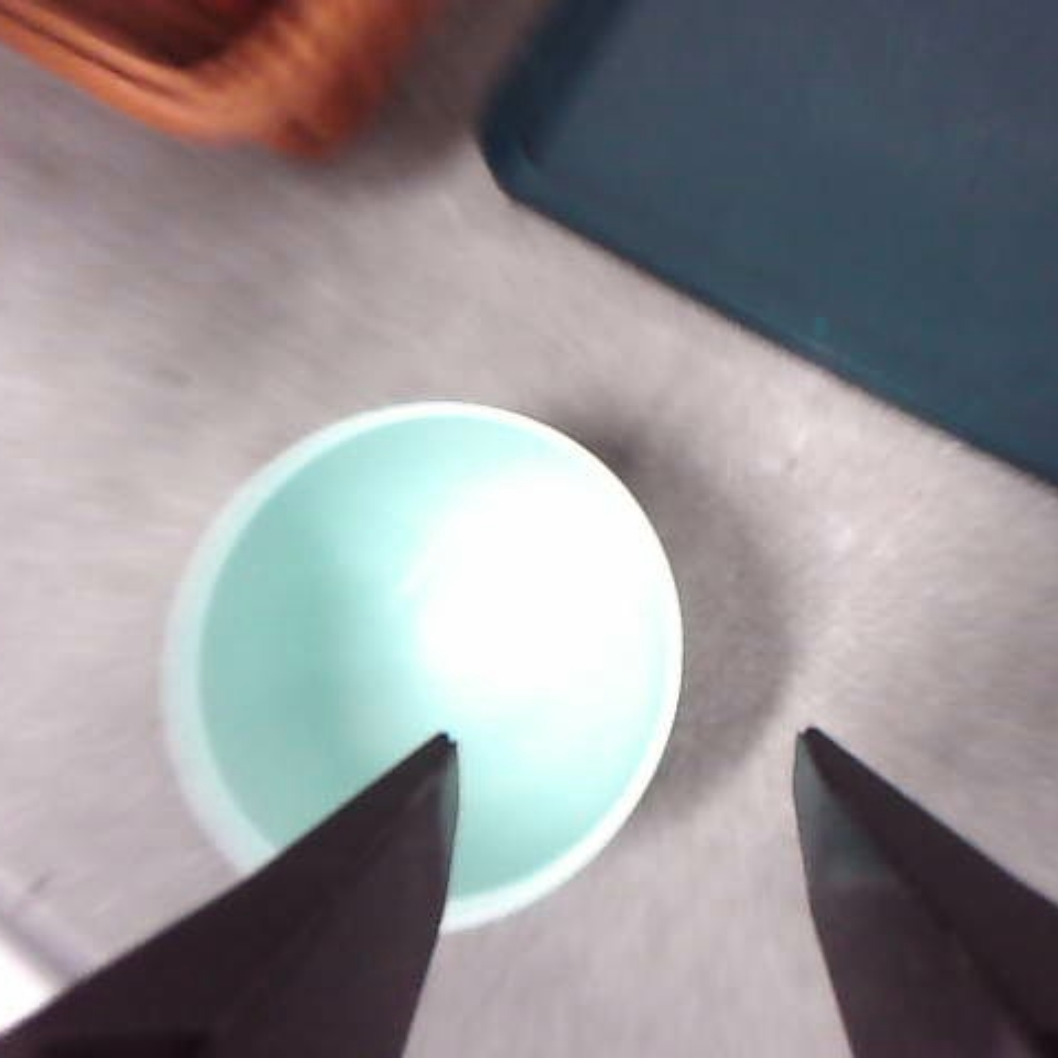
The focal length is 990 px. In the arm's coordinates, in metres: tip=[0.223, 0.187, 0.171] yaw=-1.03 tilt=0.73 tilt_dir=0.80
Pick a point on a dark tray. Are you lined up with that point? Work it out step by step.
Dark tray: pixel (1023, 214)
Spot straight below the gripper: (744, 818)
Error right in the picture ~ 0.085 m
Error up in the picture ~ 0.165 m
Picture right, in the arm's axes = (cos(yaw), sin(yaw)) = (cos(-1.03), sin(-1.03)) = (0.515, -0.857)
Picture up, in the arm's axes = (-sin(yaw), cos(yaw)) = (0.857, 0.515)
Move = error right * picture right + error up * picture up = 0.085 * (0.515, -0.857) + 0.165 * (0.857, 0.515) = (0.185, 0.012) m
Goal = tip + move = (0.223, 0.187) + (0.185, 0.012) = (0.408, 0.199) m
Distance to move = sqrt(0.185**2 + 0.012**2) = 0.185 m
Lined up (within 0.02 m)? 0.185 >= 0.02, so no
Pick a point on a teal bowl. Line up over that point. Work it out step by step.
Teal bowl: pixel (435, 567)
Spot straight below the gripper: (744, 818)
Error right in the picture ~ -0.087 m
Error up in the picture ~ 0.069 m
Picture right, in the arm's axes = (cos(yaw), sin(yaw)) = (cos(-1.03), sin(-1.03)) = (0.515, -0.857)
Picture up, in the arm's axes = (-sin(yaw), cos(yaw)) = (0.857, 0.515)
Move = error right * picture right + error up * picture up = -0.087 * (0.515, -0.857) + 0.069 * (0.857, 0.515) = (0.014, 0.110) m
Goal = tip + move = (0.223, 0.187) + (0.014, 0.110) = (0.237, 0.297) m
Distance to move = sqrt(0.014**2 + 0.110**2) = 0.111 m
Lined up already (within 0.02 m)? 0.111 >= 0.02, so no
